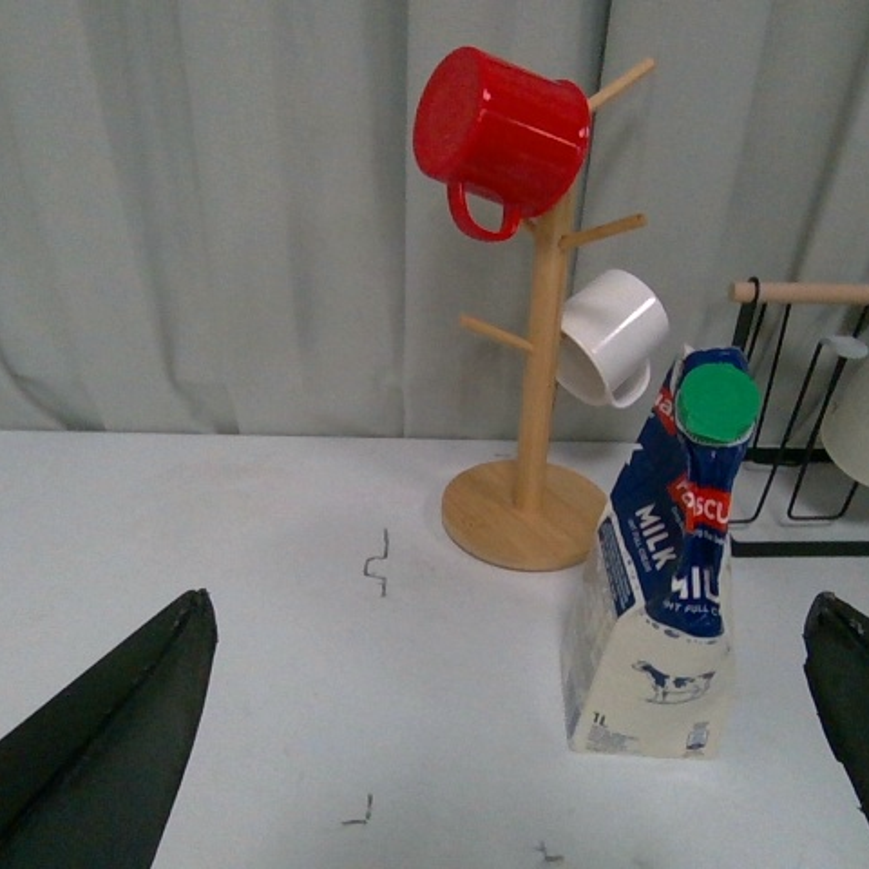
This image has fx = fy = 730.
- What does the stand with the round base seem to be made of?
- Light-coloured wood.
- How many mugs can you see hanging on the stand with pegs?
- Two mugs are hanging on the stand.
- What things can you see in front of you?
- I can see a wooden stand holding a red mug and a white mug, a milk carton with a green cap, part of a black wire rack with a pale object in it, a white table and a grey curtain.
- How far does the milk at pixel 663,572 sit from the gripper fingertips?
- 231 mm
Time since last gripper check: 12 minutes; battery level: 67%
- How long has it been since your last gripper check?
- 12 minutes.
